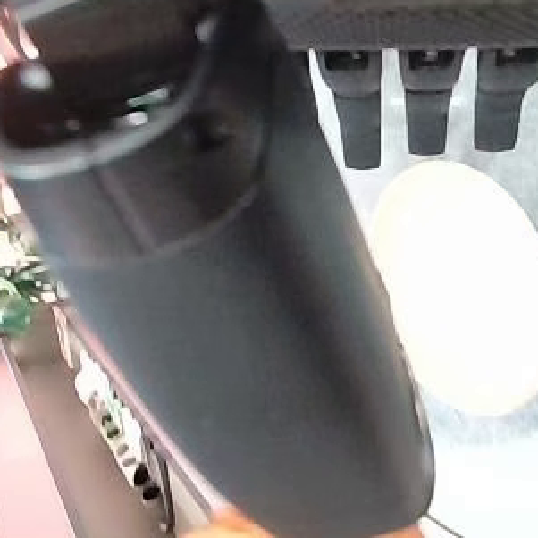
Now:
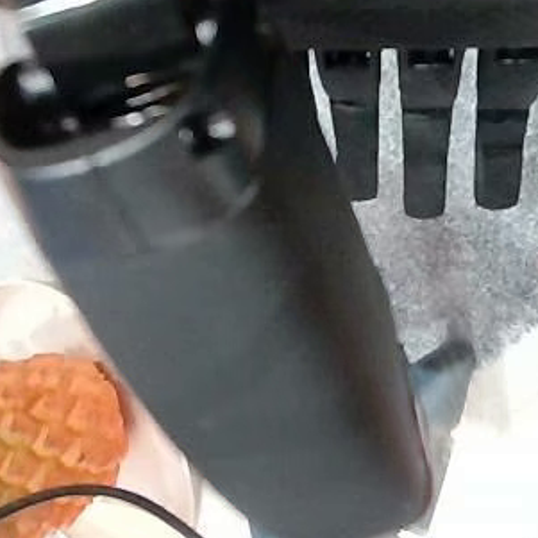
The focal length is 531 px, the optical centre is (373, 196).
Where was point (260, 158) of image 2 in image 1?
on the gripper
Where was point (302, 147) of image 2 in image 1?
on the gripper
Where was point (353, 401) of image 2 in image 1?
on the gripper
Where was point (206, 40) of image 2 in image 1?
on the gripper
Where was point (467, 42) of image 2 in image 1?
on the gripper
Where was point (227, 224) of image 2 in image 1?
on the gripper
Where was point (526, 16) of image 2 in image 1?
on the gripper
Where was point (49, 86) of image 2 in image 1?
on the gripper
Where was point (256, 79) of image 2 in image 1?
on the gripper
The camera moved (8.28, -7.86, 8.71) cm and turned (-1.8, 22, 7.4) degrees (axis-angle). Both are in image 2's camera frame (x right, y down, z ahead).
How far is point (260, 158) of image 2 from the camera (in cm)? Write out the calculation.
Match in image 1: it moves with the camera, so can't triangulate
Depth by eye ≈ 5.5 cm
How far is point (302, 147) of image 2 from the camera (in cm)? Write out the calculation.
Match in image 1: it moves with the camera, so can't triangulate
Depth by eye ≈ 6.4 cm
